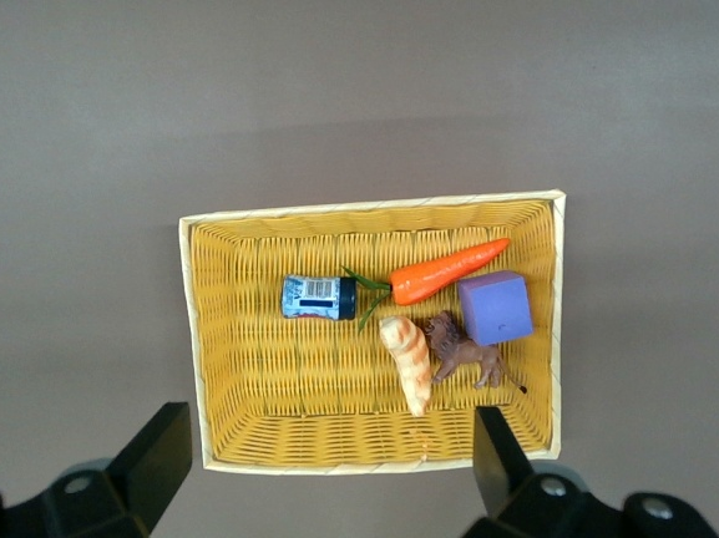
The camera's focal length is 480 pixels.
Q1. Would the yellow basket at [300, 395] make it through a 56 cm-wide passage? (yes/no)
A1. Yes.

